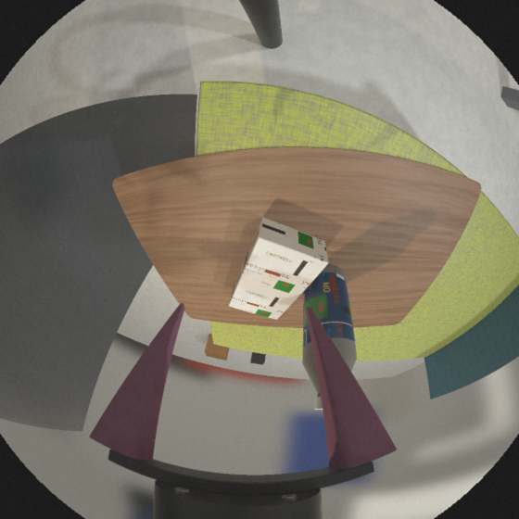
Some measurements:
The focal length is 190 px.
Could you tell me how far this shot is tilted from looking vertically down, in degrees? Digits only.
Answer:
45
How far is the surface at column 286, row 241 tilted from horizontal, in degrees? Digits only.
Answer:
90
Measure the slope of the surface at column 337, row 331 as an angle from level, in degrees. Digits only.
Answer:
90
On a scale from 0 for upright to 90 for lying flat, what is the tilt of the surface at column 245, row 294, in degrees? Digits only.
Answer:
90
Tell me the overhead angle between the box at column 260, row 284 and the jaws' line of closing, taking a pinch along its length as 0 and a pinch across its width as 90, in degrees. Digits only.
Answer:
73
